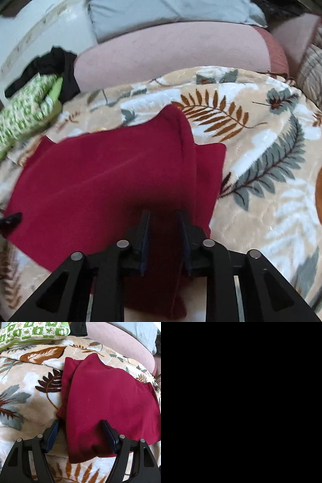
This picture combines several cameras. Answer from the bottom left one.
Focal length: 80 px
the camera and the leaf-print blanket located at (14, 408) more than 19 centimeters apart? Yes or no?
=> No
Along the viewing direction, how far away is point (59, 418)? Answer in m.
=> I'd estimate 0.121 meters.
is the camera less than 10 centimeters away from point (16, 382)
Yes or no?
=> No
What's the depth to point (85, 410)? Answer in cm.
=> It's 11.4 centimeters away.
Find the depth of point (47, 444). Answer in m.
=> Point (47, 444) sits about 0.065 meters away.
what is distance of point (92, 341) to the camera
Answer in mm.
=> I'd say 297 millimeters.
